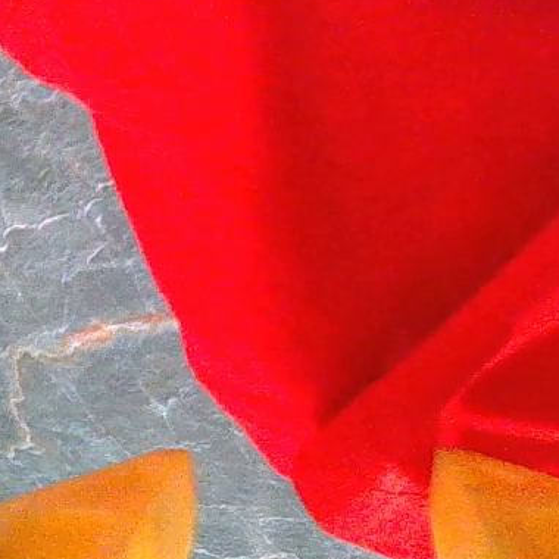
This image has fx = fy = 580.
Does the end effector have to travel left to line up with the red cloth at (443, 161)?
no
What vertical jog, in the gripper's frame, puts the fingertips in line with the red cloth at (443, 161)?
You'd move 49 millimeters up.
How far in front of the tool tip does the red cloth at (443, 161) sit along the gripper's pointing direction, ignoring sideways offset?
13 millimeters more.
